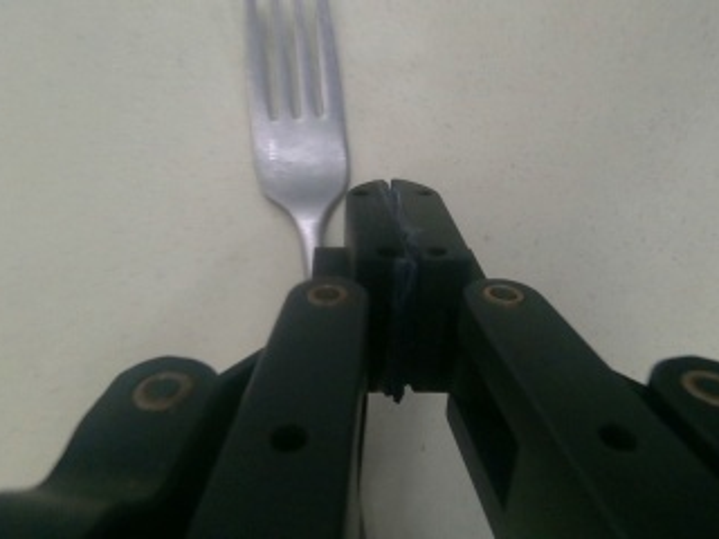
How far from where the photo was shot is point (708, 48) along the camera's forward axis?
5.43 inches

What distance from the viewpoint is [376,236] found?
0.091 metres

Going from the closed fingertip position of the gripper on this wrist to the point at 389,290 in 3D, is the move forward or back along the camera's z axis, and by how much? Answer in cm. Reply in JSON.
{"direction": "back", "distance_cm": 2.2}

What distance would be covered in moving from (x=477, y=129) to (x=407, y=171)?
2.2cm

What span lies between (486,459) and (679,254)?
95mm

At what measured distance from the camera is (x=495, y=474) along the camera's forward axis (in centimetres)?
7.3

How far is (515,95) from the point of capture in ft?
0.430

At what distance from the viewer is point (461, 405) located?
8.6cm

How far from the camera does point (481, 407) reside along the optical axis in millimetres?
79

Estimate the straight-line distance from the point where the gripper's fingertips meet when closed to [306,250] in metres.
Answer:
0.022

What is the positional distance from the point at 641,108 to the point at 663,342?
0.211 feet

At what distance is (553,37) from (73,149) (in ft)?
0.423

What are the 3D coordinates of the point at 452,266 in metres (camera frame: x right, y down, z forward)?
(0.016, -0.001, 0.083)

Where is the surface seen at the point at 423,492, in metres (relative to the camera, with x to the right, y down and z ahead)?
(0.016, 0.057, 0.123)

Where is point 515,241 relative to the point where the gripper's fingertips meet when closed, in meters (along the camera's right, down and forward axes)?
(0.037, -0.003, 0.021)

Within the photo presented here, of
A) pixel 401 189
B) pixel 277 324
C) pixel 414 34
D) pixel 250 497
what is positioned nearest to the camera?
pixel 250 497

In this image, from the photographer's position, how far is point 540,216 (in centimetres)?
13.0

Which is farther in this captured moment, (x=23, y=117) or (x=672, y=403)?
(x=23, y=117)

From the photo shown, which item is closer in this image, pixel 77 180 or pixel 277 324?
pixel 277 324

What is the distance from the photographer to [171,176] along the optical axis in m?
0.120

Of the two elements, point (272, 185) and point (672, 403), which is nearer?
point (672, 403)

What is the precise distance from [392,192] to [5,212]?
0.093 metres

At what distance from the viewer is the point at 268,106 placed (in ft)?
0.404

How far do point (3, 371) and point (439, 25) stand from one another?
0.139 meters

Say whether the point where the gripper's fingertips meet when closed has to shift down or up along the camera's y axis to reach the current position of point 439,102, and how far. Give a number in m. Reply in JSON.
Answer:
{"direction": "up", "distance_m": 0.040}

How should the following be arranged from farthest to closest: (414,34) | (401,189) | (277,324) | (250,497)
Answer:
(414,34) > (401,189) > (277,324) > (250,497)

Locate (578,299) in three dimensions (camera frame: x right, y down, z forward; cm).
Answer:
(5.8, 0.8, 12.9)
